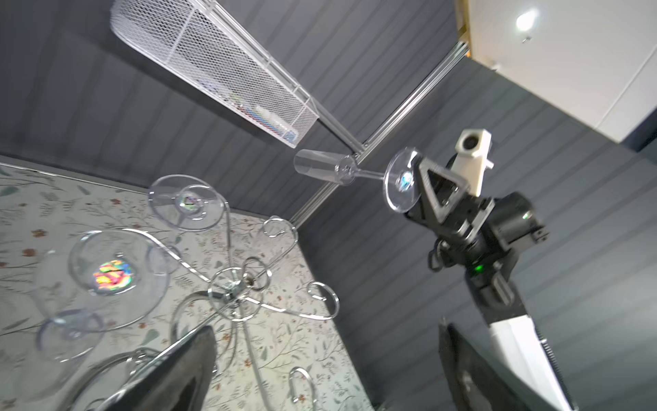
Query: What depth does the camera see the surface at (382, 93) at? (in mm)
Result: approx. 817 mm
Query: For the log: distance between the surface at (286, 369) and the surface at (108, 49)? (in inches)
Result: approx. 29.4 in
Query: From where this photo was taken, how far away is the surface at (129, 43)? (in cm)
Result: approx. 34.3 cm
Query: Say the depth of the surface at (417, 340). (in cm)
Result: approx. 73.8 cm
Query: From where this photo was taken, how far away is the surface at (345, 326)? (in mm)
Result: approx. 884 mm
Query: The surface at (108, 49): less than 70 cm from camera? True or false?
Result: true
